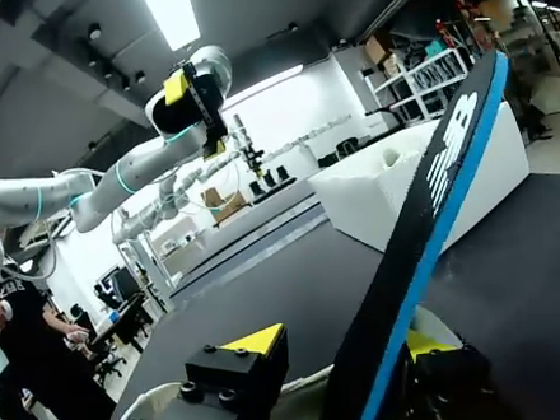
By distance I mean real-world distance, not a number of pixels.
How distant is the spot at (555, 119) from the spot at (539, 228)?
=> approximately 14.1 feet
How distant is the spot at (313, 274) from the spot at (166, 281)?
=> approximately 5.9 feet
How distant is the spot at (257, 220) from the spot at (283, 101)?
=> approximately 11.7 feet
Depth check: which is nearer the camera, the spot at (257, 220) or the spot at (283, 101)?
=> the spot at (257, 220)
The spot at (186, 297) and the spot at (555, 119): which of them is farther from the lens?
=> the spot at (555, 119)
Tell me the distance between the camera and the spot at (166, 281).
=> approximately 6.4 feet
Roughly how much farther back than the spot at (539, 228) is the spot at (313, 274)?
=> approximately 0.9 feet
